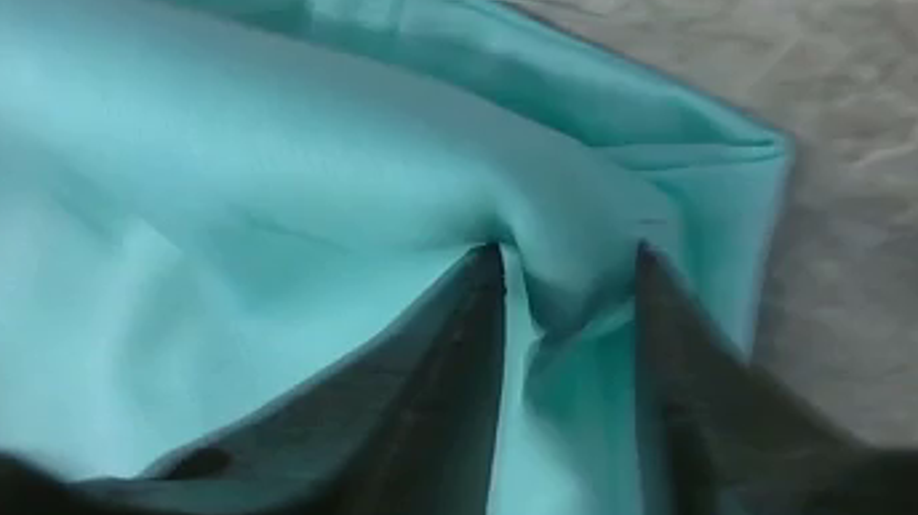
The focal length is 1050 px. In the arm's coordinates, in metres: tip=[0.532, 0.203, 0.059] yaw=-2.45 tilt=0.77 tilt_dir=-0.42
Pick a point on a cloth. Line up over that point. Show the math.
Cloth: at (68, 204)
Going straight down, the gripper lands at: (574, 267)
Error right in the image ≈ -0.115 m
Error up in the image ≈ -0.005 m (as if seen from straight overhead; perspective puts the point's pixel above the landing spot)
Image right, in the arm's axes = (cos(yaw), sin(yaw)) = (cos(-2.45), sin(-2.45)) = (-0.770, -0.638)
Image up, in the arm's axes = (-sin(yaw), cos(yaw)) = (0.638, -0.770)
Move = error right · image right + error up · image up = -0.115 · (-0.770, -0.638) + (-0.005) · (0.638, -0.770) = (0.085, 0.077) m
New position = tip + move = (0.532, 0.203) + (0.085, 0.077) = (0.617, 0.280) m
Length of the move = √(0.085² + 0.077²) = 0.115 m
Already lined up (within 0.02 m)? 0.115 ≥ 0.02, so no
